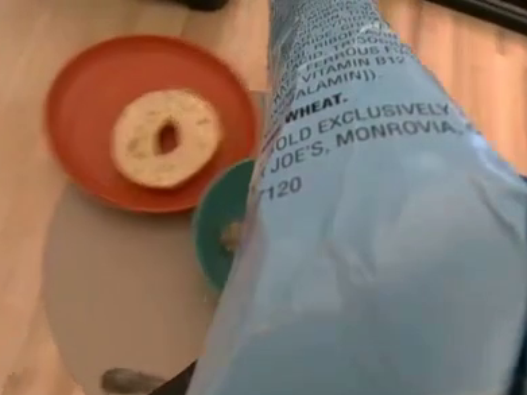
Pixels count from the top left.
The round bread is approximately 4 inches in width.
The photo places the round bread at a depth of 17 inches.
